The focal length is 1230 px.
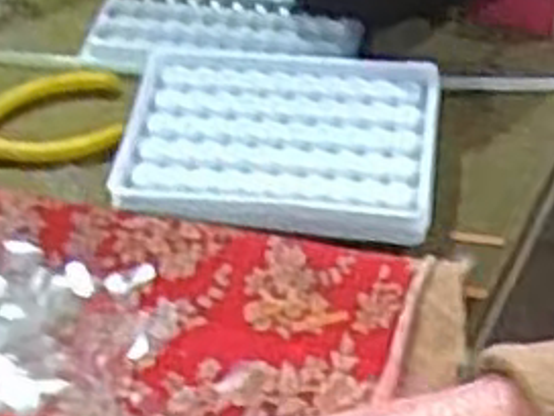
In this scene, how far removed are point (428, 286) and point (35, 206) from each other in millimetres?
161

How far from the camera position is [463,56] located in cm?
58.9

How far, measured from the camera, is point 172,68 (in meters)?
0.55

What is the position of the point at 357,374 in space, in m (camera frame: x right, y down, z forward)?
(0.029, 0.060, 0.437)

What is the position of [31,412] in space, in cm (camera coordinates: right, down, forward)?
(-8.6, 7.2, 43.1)

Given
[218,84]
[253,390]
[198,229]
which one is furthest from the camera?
[218,84]

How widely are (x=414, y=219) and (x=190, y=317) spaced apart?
97 mm

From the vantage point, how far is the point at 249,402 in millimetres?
434

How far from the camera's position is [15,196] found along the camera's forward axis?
1.642 feet

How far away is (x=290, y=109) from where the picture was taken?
52.9 centimetres

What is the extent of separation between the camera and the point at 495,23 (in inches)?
22.73

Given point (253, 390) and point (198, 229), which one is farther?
point (198, 229)

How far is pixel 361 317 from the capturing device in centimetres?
45.2

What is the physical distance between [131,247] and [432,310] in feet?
0.40

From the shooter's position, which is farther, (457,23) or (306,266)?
(457,23)

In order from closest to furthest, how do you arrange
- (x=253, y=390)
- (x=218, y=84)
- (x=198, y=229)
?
(x=253, y=390), (x=198, y=229), (x=218, y=84)

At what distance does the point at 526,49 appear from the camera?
0.58 meters

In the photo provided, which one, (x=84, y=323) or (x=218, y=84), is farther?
(x=218, y=84)

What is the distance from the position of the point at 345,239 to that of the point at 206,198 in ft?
0.19

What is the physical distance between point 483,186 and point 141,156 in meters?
0.14

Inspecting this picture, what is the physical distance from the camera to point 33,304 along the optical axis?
1.528 ft

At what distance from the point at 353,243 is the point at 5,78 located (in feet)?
0.64

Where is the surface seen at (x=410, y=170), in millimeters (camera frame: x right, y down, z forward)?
(55, -15, 502)
